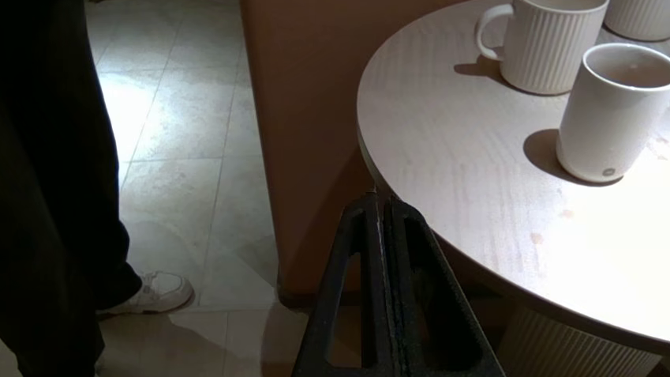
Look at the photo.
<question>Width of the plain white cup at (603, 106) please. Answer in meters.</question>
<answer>0.071 meters or so.</answer>
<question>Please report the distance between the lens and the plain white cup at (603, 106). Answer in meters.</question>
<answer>I'd estimate 0.414 meters.</answer>
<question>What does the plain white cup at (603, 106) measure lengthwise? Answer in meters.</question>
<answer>I'd guess 0.118 meters.</answer>
